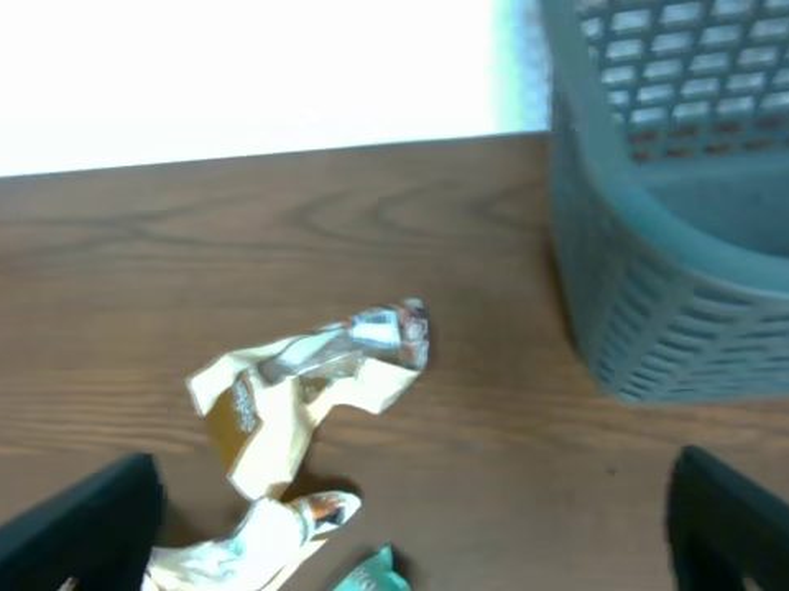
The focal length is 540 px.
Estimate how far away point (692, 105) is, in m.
0.466
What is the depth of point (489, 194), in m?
0.561
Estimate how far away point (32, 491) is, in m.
0.471
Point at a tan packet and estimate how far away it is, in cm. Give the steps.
Position in the image: (270, 388)
Opposite edges: (212, 443), (428, 345)
Size in pixels = √((428 - 212)² + (443 - 345)²) = 237 px
Physical size ≈ 20.2 cm
Depth = focal length × physical size / size in pixels = 540 × 20.2 / 237 = 46.0 cm
